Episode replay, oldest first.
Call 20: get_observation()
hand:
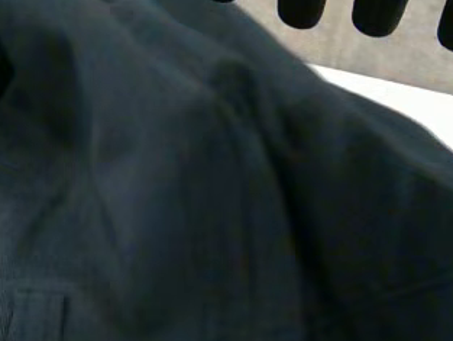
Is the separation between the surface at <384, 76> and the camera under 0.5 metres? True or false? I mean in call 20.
False
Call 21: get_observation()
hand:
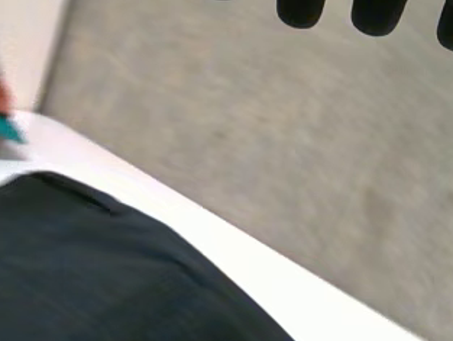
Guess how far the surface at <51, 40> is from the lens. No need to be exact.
~0.94 metres
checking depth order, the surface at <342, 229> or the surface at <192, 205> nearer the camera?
The surface at <342, 229>
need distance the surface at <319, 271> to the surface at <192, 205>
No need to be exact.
~0.20 metres
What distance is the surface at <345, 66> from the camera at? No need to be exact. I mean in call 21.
~0.69 metres
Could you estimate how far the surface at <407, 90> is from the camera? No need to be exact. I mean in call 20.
~0.66 metres
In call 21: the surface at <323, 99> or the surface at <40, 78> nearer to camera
The surface at <323, 99>
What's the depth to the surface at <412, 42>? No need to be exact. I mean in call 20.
~0.67 metres
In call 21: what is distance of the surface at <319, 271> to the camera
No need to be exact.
~0.70 metres
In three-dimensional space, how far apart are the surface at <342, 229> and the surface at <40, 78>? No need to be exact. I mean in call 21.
~0.57 metres
